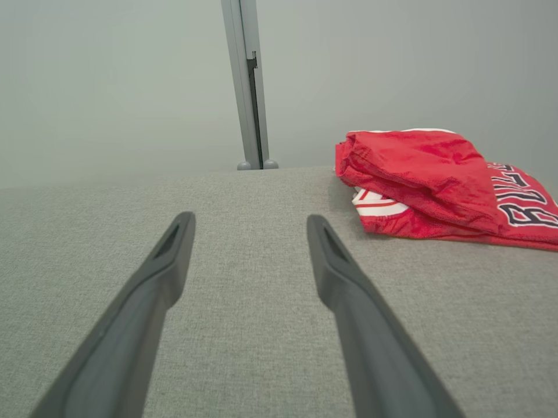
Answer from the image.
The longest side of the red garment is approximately 227 millimeters.
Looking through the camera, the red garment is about 271 millimeters away.
